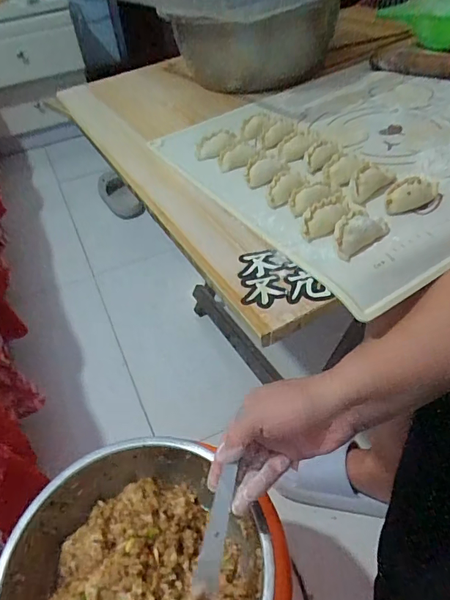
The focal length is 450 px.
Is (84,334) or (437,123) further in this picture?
(84,334)

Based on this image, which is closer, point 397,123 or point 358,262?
point 358,262

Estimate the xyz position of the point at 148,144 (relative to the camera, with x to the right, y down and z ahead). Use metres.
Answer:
(-0.103, -0.208, 0.598)

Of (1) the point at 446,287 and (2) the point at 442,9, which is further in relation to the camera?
(2) the point at 442,9

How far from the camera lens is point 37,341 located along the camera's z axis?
4.182 ft

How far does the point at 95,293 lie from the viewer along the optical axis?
1.275 metres

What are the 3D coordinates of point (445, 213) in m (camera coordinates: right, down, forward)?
(0.205, -0.080, 0.414)

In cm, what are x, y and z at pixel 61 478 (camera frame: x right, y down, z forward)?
(-15.7, 17.2, 43.0)

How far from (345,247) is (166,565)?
0.329 metres

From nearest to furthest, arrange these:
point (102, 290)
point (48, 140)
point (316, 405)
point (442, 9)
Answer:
point (316, 405) < point (442, 9) < point (102, 290) < point (48, 140)

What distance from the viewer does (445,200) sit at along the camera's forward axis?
0.427m

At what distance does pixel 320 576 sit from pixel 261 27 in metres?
0.794

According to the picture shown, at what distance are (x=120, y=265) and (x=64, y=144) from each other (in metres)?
0.990

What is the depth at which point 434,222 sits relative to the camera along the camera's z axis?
410 millimetres

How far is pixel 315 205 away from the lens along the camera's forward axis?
0.412 metres

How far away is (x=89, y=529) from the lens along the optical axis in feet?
1.397

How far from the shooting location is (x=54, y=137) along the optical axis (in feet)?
6.372

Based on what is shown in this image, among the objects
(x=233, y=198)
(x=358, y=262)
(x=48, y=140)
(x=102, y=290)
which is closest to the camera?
(x=358, y=262)

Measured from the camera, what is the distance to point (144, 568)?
40.2 cm

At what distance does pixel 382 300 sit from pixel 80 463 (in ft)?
1.067

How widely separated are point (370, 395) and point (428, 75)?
1.728ft

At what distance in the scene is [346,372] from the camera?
345mm

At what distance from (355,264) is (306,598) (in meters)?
0.547
